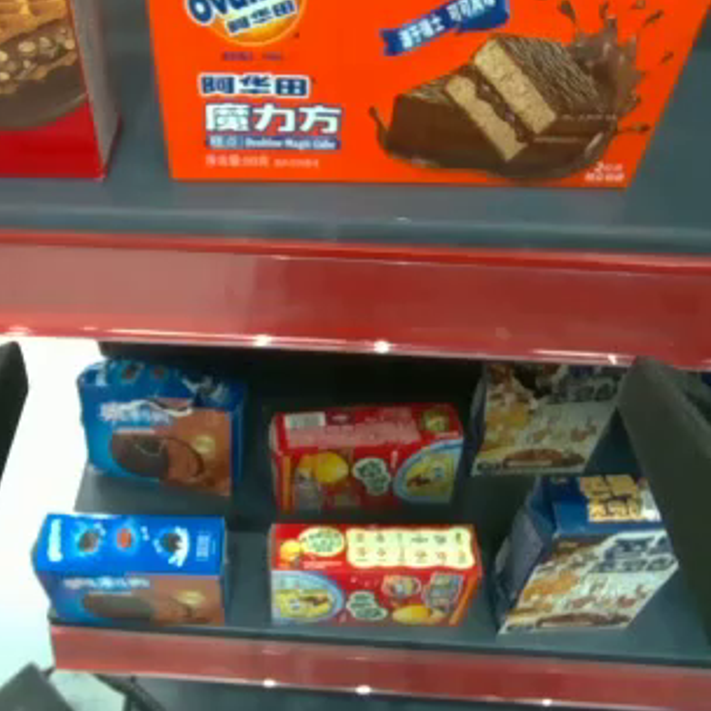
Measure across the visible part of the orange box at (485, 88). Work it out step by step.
True size ~ 17.2 cm
Opposite edges: (160, 88), (672, 88)
Apparent size = 672 - 160 = 512 px
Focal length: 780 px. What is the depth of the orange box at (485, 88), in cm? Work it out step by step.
Depth = focal length * true size / apparent size = 780 * 17.2 / 512 = 26.2 cm
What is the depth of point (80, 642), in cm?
61.1
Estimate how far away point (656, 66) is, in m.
0.25
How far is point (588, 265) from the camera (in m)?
0.27
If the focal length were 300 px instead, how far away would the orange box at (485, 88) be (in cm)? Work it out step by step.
Depth = focal length * true size / apparent size = 300 * 17.2 / 512 = 10.1 cm
